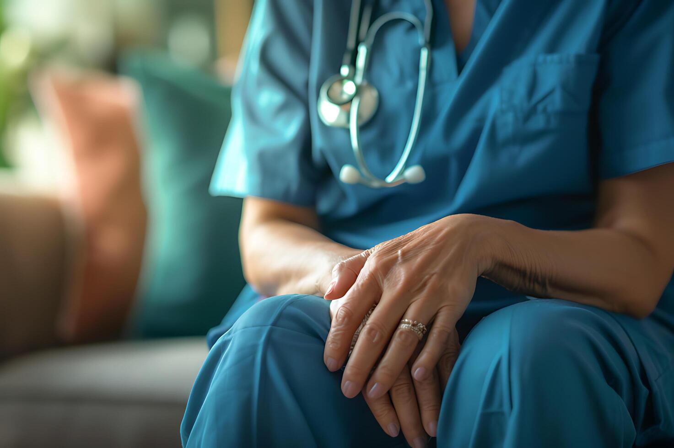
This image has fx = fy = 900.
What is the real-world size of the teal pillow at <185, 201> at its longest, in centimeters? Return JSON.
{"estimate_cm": 37}
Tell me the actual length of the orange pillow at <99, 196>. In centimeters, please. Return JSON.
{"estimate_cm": 37}
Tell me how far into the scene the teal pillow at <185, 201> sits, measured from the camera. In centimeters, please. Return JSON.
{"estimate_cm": 122}
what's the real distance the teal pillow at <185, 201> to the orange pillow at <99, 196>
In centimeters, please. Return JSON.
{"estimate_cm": 12}
